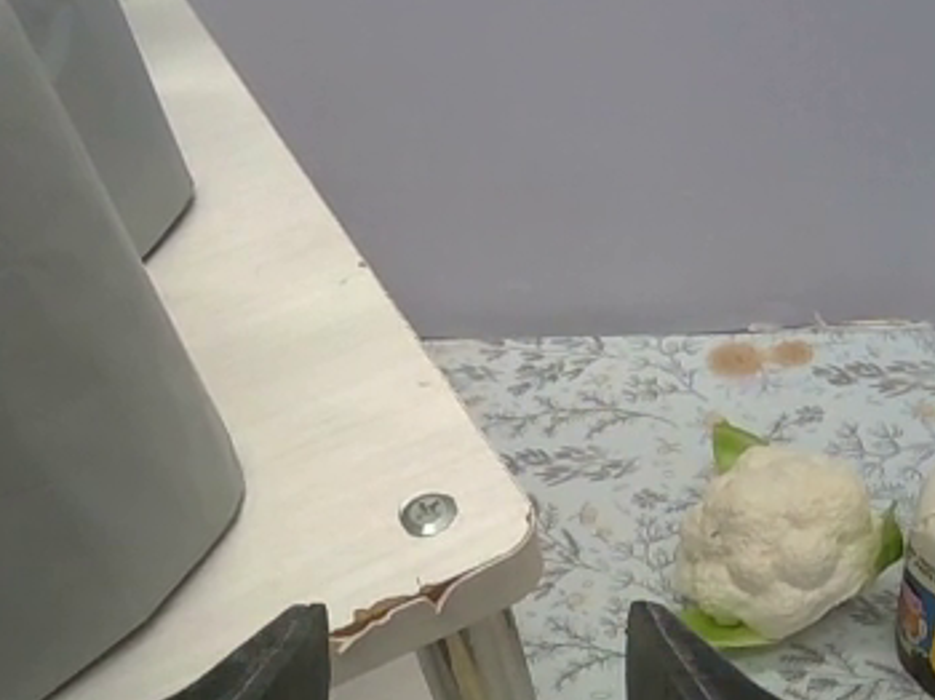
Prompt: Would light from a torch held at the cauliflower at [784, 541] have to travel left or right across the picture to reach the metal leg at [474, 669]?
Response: Left.

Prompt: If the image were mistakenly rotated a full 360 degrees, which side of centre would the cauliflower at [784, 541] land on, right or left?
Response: Right.

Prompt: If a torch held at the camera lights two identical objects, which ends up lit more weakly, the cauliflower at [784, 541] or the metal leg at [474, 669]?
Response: The cauliflower.

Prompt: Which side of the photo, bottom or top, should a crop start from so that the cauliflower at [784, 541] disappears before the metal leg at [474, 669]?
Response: Top.

